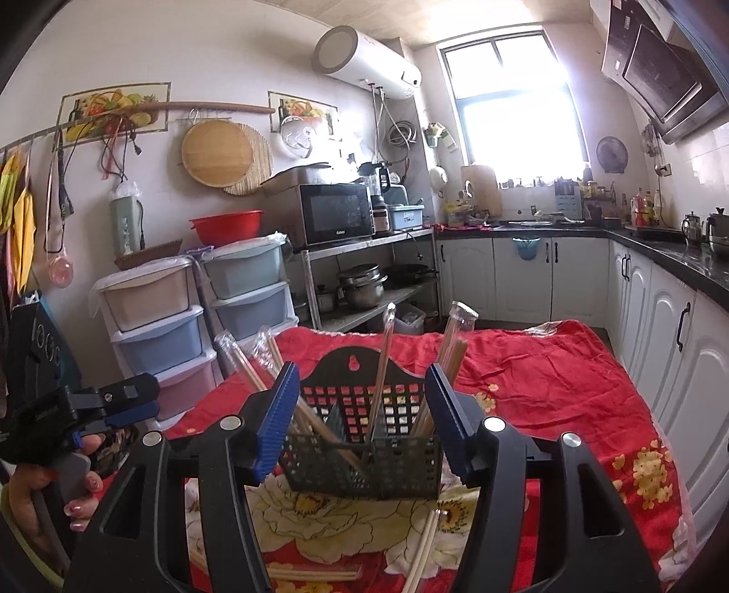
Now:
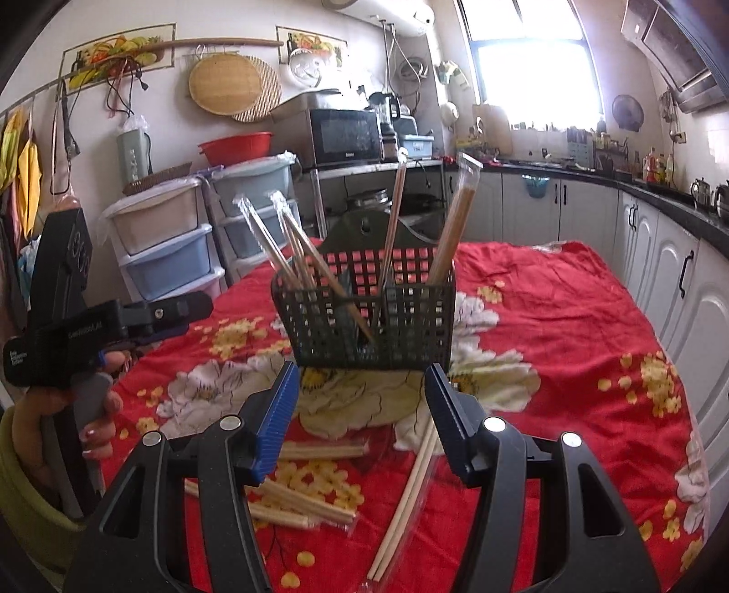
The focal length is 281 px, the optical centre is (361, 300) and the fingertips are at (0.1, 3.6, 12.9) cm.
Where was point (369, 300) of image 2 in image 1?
[358, 447]
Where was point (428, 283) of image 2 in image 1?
[416, 432]
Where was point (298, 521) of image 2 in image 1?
out of view
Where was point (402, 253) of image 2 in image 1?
[392, 389]
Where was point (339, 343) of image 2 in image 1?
[331, 475]
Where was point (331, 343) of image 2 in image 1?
[322, 475]
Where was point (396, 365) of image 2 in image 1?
[387, 493]
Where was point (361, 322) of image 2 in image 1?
[351, 459]
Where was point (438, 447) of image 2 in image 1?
[427, 568]
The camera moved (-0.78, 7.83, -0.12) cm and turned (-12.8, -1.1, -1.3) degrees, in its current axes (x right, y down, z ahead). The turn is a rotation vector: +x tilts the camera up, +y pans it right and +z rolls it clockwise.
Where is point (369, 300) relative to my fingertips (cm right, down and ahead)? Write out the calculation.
Same point in image 1: (358, 447)
Lens distortion: too large to triangulate
Depth by eye ≈ 25.2 cm
Right of the camera = (x − centre x) × depth / focal length = (369 − 361) × 25.2 / 281 = 0.7 cm
Down from the camera = (y − centre y) × depth / focal length = (300 − 300) × 25.2 / 281 = 0.0 cm
Offset = (right, down, depth) − fingertips = (0.7, 0.0, 25.2) − (0.1, 3.6, 12.9) = (0.6, -3.6, 12.3) cm
Is that point where the fingertips would close? no
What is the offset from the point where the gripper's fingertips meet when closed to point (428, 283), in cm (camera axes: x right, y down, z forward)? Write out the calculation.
Same point in image 1: (416, 432)
Lens distortion: too large to triangulate
Depth by eye ≈ 23.6 cm
Right of the camera = (x − centre x) × depth / focal length = (428 − 361) × 23.6 / 281 = 5.6 cm
Down from the camera = (y − centre y) × depth / focal length = (283 − 300) × 23.6 / 281 = -1.4 cm
Offset = (right, down, depth) − fingertips = (5.6, -1.4, 23.6) − (0.1, 3.6, 12.9) = (5.5, -5.0, 10.7) cm
Is that point where the fingertips would close? no
